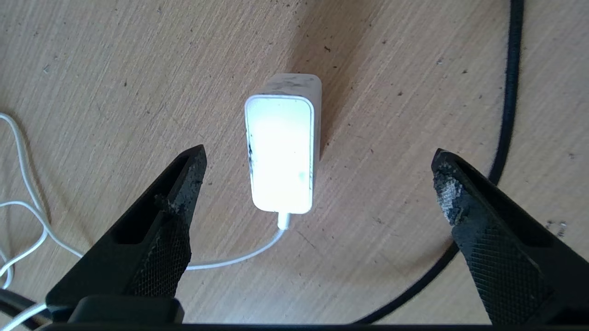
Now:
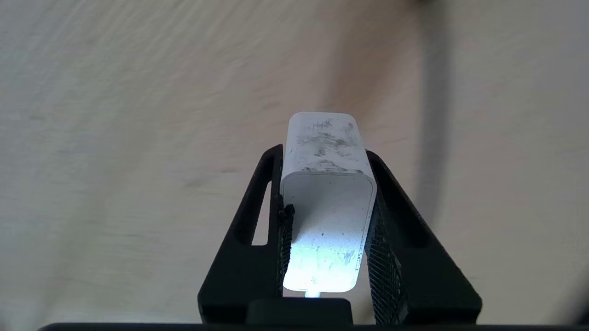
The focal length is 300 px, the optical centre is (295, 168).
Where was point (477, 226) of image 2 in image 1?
[569, 160]
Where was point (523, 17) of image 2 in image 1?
out of view
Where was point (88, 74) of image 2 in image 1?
[161, 34]
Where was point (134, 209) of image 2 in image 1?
[208, 155]
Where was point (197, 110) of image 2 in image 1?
[257, 56]
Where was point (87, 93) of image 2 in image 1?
[162, 51]
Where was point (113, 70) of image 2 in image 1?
[181, 27]
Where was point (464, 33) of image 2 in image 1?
out of view
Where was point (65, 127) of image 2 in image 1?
[147, 85]
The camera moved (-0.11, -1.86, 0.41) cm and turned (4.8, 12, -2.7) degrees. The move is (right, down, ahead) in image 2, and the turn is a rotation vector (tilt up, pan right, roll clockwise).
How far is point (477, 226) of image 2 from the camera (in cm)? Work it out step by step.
Same point in image 1: (569, 160)
Lens distortion: small
Corrected for the turn = (569, 160) rotated by (-4.8, -12, 2.7) degrees = (471, 194)
Shift in y = 194 - 226 = -32 px
Pixels from centre = 194 - 168 = 26 px
Depth = (focal length * move down - pixels from centre * move ahead) / shift = (300 * (-1.86) - 26 * 0.41) / (-32) = (-558 - 10.66) / (-32) = -568.66 / (-32) = 17.8 cm
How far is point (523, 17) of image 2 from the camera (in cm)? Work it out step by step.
Same point in image 1: out of view, so can't triangulate
Depth by eye ≈ 15.8 cm
